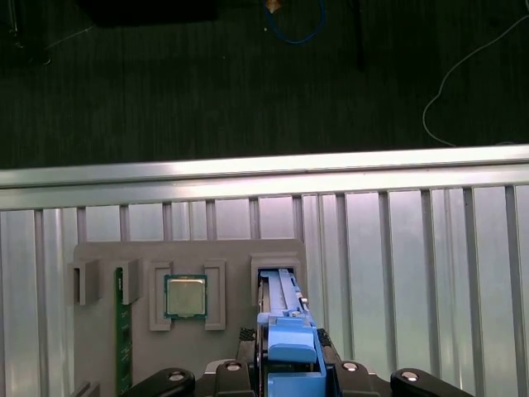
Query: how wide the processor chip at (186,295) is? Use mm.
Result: 35 millimeters
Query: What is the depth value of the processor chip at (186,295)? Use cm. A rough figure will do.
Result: 28 centimeters
